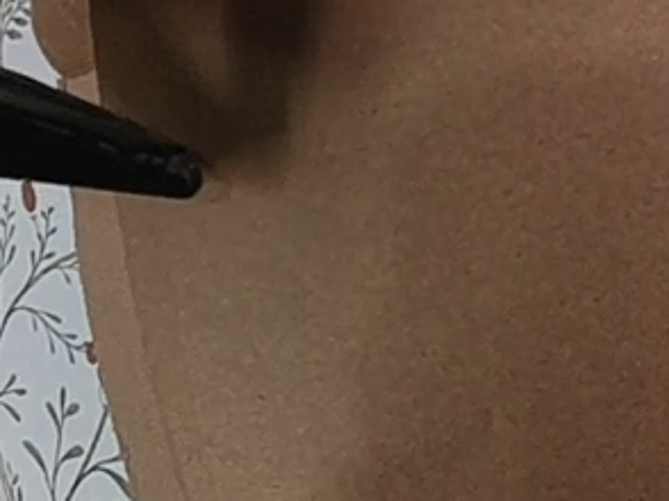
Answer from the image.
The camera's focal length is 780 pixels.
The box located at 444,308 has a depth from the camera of ten centimetres.
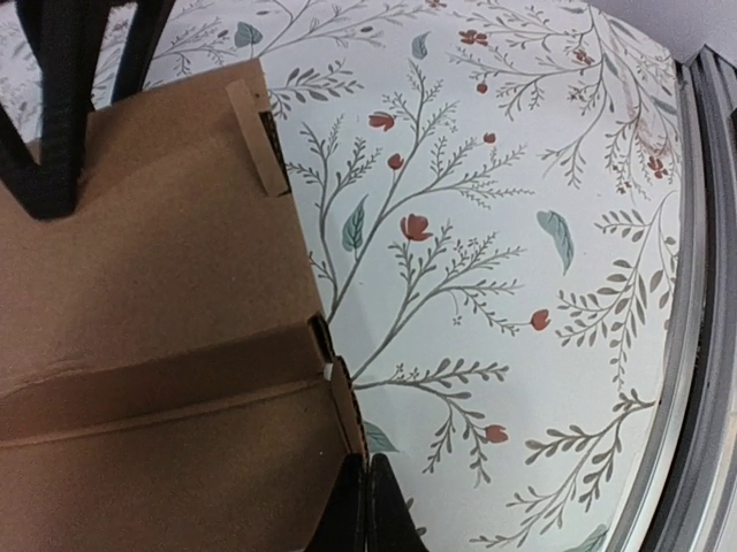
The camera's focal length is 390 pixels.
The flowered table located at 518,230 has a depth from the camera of fifteen centimetres.
